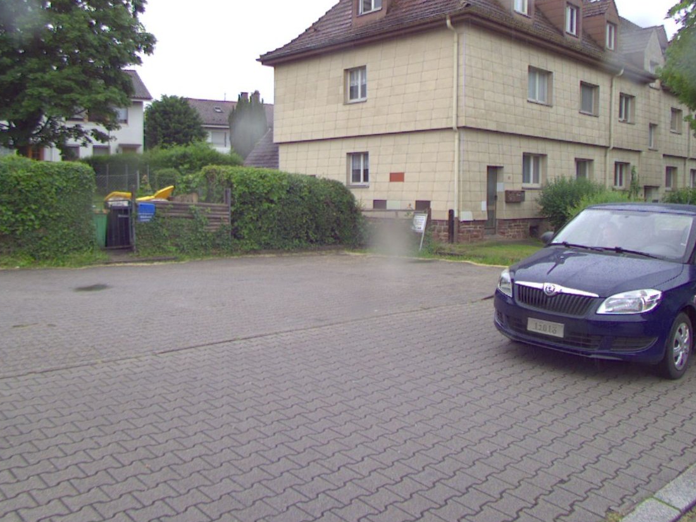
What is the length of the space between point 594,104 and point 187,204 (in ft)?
53.9

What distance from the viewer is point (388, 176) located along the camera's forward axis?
19451 millimetres

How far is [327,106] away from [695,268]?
16305 mm

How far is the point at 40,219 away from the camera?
11.9 meters

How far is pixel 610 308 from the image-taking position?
211 inches

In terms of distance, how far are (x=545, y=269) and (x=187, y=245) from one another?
10.1 metres

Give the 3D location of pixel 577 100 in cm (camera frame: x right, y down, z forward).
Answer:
(794, -537, 2201)

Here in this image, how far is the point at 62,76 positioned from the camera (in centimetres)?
2452

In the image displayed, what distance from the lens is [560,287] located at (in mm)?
5518

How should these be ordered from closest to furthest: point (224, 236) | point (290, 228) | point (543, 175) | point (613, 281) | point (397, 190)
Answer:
point (613, 281) < point (224, 236) < point (290, 228) < point (397, 190) < point (543, 175)

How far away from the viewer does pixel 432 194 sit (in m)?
18.4

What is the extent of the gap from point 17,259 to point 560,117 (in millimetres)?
17078

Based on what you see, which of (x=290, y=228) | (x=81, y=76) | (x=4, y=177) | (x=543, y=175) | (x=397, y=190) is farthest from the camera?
(x=81, y=76)

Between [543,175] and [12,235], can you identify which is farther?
[543,175]

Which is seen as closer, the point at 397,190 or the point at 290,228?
the point at 290,228

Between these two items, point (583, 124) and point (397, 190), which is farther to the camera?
point (583, 124)

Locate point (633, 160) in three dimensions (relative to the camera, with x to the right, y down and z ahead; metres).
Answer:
(11.69, -4.00, 26.39)

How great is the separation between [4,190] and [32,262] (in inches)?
55.7

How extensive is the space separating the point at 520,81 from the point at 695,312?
14.7 metres

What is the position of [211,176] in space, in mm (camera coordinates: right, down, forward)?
(-3578, -2127, 16095)

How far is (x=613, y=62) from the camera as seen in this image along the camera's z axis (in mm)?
23198

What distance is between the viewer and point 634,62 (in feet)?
80.5

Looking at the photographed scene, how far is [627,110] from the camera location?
27357 mm
